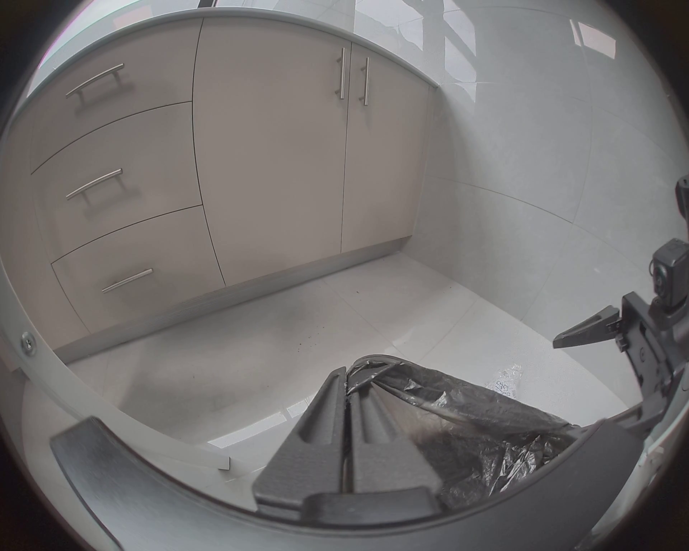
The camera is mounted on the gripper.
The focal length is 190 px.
Does point [328, 115] appear deeper in the image than point [483, 310]?
Answer:
no
If you measured from the camera, would point [197, 144] or point [271, 368] be closer?
Answer:
Point [197, 144] is nearer the lens.
Estimate the distance that separates point [373, 105] and point [483, 310].
Answer:
Roughly 78.7 cm.
Determine the distance from point [328, 115] to point [357, 156].
Answer:
Best guess: 14.6 cm.
Which is more close to camera, point [357, 156] or point [202, 176]?
Answer:
Going with point [202, 176].
How far from the camera would you say point [373, 105] is?
Answer:
42.9 cm, roughly.
